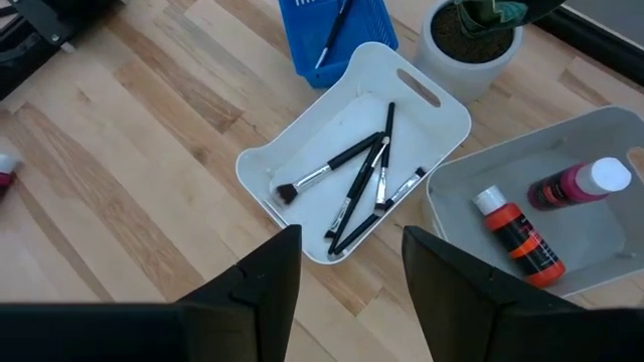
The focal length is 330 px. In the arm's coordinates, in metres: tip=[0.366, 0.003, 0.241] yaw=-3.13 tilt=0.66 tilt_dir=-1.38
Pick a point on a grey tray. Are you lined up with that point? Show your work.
Grey tray: pixel (614, 266)
Where the gripper would land, going straight down: (363, 266)
Offset right in the picture: about 0.228 m
Offset up in the picture: about -0.003 m
Picture right, in the arm's axes = (cos(yaw), sin(yaw)) = (cos(-3.13), sin(-3.13)) = (-1.000, -0.012)
Picture up, in the arm's axes = (-sin(yaw), cos(yaw)) = (0.012, -1.000)
Move = offset right * picture right + offset up * picture up = 0.228 * (-1.000, -0.012) + (-0.003) * (0.012, -1.000) = (-0.228, 0.000) m
Target = tip + move = (0.366, 0.003) + (-0.228, 0.000) = (0.138, 0.003) m
Length of the move = sqrt((-0.228)^2 + 0.000^2) = 0.228 m
Lined up (within 0.02 m)? 0.228 >= 0.02, so no
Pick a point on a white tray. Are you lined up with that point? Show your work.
White tray: pixel (264, 165)
Where the gripper would land, going straight down: (363, 266)
Offset right in the picture: about -0.102 m
Offset up in the picture: about 0.103 m
Picture right, in the arm's axes = (cos(yaw), sin(yaw)) = (cos(-3.13), sin(-3.13)) = (-1.000, -0.012)
Picture up, in the arm's axes = (-sin(yaw), cos(yaw)) = (0.012, -1.000)
Move = offset right * picture right + offset up * picture up = -0.102 * (-1.000, -0.012) + 0.103 * (0.012, -1.000) = (0.103, -0.102) m
Target = tip + move = (0.366, 0.003) + (0.103, -0.102) = (0.469, -0.099) m
Length of the move = sqrt(0.103^2 + (-0.102)^2) = 0.145 m
Lined up (within 0.02 m)? 0.145 >= 0.02, so no
